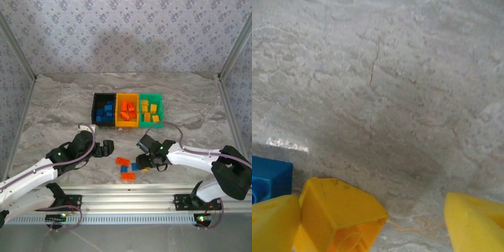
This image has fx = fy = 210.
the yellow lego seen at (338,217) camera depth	8 centimetres
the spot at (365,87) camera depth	9 centimetres
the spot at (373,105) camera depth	10 centimetres
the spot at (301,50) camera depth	9 centimetres
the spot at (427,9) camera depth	9 centimetres
